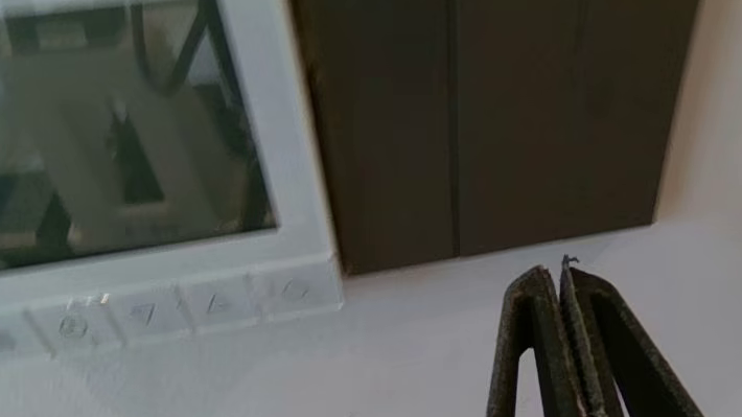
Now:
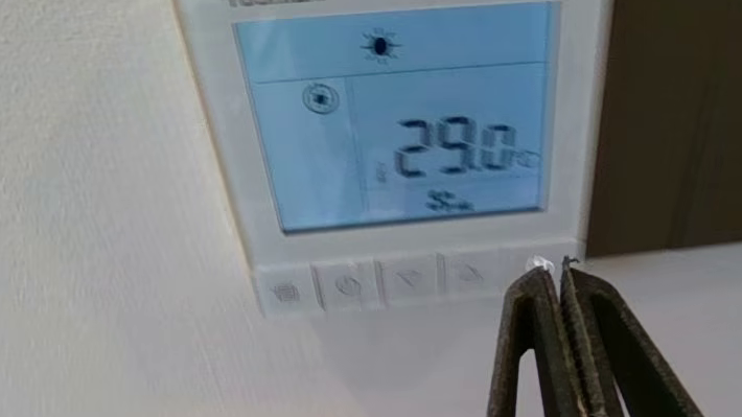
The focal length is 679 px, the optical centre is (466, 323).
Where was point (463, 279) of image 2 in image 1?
[211, 310]
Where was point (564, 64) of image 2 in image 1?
[251, 65]
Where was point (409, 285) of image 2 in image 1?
[147, 322]
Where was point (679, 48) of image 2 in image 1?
[395, 38]
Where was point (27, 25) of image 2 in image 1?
out of view
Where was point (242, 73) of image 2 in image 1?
out of view
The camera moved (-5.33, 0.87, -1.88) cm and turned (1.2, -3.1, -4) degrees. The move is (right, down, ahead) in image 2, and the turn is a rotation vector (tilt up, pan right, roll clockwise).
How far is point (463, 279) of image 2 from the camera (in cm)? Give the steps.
Same point in image 1: (211, 310)
Lens distortion: small
Without the rotation = (211, 310) rotated by (-1.2, 3.1, 4) degrees = (253, 308)
Disparity in x = 253 - 463 = -210 px
Pixels from centre = 253 - 466 = -213 px
Depth = (focal length × move right - pixels from centre × move ahead) / disparity = (679 × (-5.33) - (-213) × (-1.88)) / (-210) = (-3619.07 - 400.44) / (-210) = -4019.51 / (-210) = 19.1 cm
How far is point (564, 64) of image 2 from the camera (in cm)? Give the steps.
Same point in image 1: (251, 65)
Lens distortion: small
Without the rotation = (251, 65) rotated by (-1.2, 3.1, 4) degrees = (310, 72)
Disparity in x = 310 - 564 = -254 px
Pixels from centre = 310 - 466 = -156 px
Depth = (focal length × move right - pixels from centre × move ahead) / disparity = (679 × (-5.33) - (-156) × (-1.88)) / (-254) = (-3619.07 - 293.28) / (-254) = -3912.35 / (-254) = 15.4 cm
